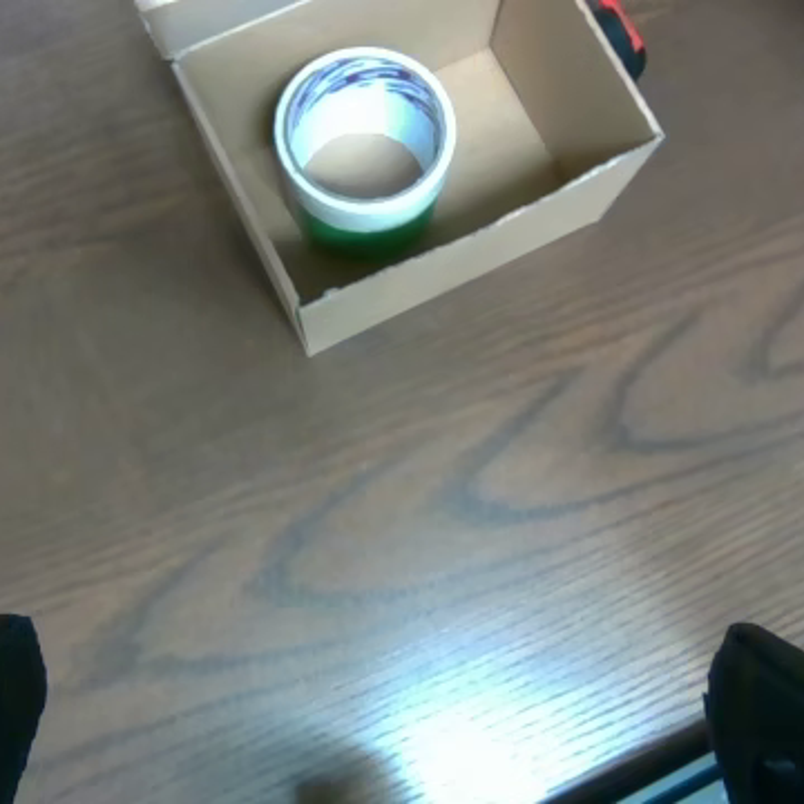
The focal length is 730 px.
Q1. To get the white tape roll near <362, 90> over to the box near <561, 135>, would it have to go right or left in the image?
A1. right

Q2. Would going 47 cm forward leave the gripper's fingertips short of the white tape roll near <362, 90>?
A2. no

